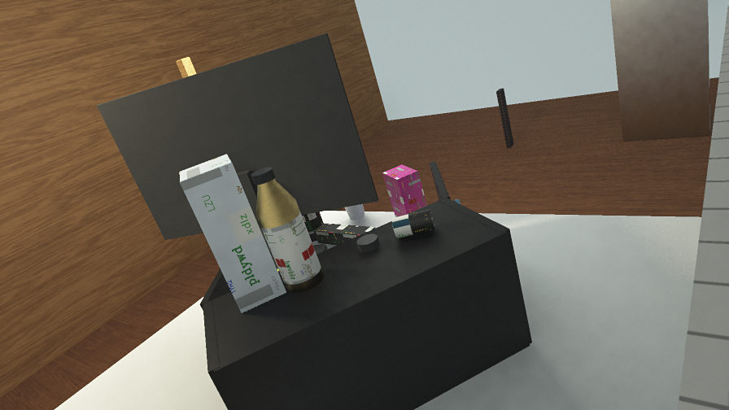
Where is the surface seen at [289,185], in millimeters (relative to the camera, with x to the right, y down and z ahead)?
(-179, -48, 1127)

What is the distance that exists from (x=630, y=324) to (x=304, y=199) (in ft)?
2.344

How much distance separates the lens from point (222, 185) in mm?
619

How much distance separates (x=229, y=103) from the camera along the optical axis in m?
1.070

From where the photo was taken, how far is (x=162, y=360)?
39.71 inches

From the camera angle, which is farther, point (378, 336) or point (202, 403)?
point (202, 403)

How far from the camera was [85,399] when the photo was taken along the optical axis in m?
0.963

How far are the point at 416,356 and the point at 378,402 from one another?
84 mm

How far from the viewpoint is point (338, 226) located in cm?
128.3

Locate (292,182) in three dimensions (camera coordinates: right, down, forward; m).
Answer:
(-0.171, -0.053, 1.122)

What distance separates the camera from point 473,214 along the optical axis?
745mm

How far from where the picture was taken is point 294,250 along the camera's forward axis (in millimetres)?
657

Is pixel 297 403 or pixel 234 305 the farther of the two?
pixel 234 305

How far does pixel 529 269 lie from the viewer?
923mm

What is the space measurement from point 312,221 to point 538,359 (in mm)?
755

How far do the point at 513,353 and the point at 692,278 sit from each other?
0.325 metres

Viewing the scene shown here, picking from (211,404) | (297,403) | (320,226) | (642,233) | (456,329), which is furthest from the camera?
(320,226)
